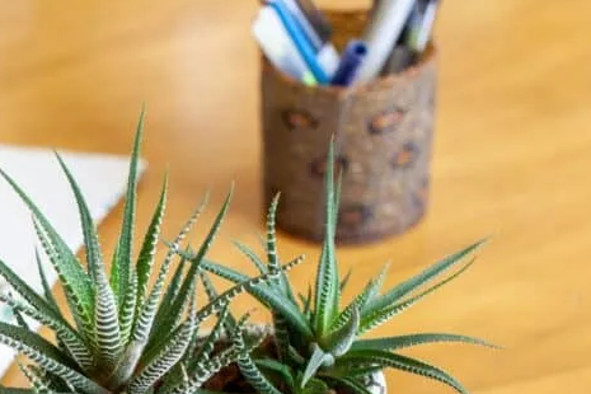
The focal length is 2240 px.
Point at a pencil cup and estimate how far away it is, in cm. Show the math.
Location: (362, 144)
Endpoints: (319, 240), (365, 14)
Size in pixels = √((365 - 319)² + (240 - 14)²) = 231 px
True size ≈ 10.5 cm
Distance = focal length × true size / size in pixels = 2240 × 10.5 / 231 = 101.8 cm
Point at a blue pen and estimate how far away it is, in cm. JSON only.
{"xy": [299, 40], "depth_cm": 102.5}
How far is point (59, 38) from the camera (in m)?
1.26
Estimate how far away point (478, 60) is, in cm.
119.0
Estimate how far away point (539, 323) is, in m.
0.97
